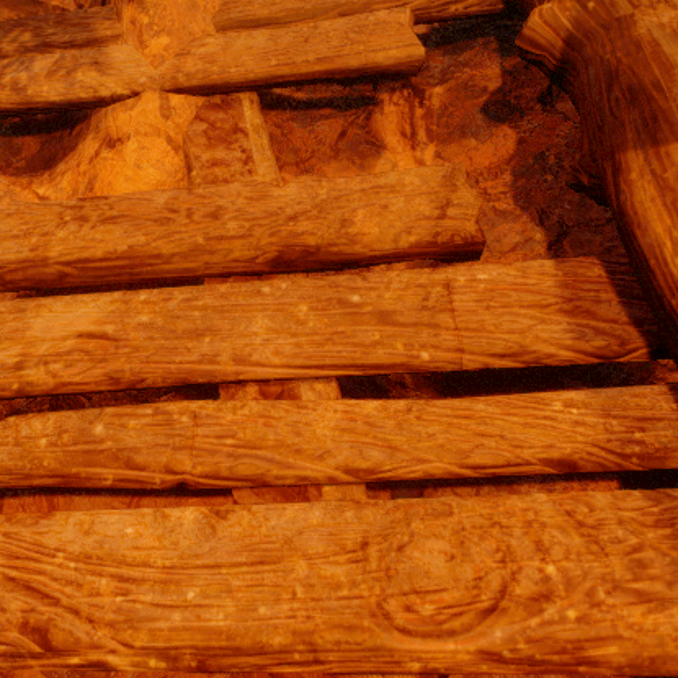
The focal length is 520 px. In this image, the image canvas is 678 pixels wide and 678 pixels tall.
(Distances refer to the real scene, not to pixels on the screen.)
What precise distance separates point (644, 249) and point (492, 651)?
69 centimetres

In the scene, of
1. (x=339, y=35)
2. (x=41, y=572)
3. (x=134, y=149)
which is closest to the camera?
(x=41, y=572)

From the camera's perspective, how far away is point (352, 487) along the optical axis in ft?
3.10

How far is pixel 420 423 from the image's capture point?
94 cm

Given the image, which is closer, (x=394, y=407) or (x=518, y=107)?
(x=394, y=407)

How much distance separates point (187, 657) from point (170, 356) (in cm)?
54

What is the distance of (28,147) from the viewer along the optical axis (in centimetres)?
175

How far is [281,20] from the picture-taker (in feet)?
5.70

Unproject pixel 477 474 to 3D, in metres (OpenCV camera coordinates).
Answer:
(0.23, 0.23, 0.91)

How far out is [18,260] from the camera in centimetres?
116

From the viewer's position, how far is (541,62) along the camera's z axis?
134 cm

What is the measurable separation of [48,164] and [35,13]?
78 cm

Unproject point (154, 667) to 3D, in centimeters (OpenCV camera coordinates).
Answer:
(-28, 50, 73)

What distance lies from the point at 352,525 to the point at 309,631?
0.56 ft

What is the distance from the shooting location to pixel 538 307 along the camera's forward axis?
3.54 ft

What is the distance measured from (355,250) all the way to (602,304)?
489 mm

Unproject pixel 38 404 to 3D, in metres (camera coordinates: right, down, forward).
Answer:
(-0.78, 0.17, 1.25)

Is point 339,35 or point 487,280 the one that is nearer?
point 487,280

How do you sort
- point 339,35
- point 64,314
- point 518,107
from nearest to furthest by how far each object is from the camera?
point 64,314, point 339,35, point 518,107

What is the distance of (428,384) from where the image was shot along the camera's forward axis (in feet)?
4.80

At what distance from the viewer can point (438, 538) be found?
0.82 meters

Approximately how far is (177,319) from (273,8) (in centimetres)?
122
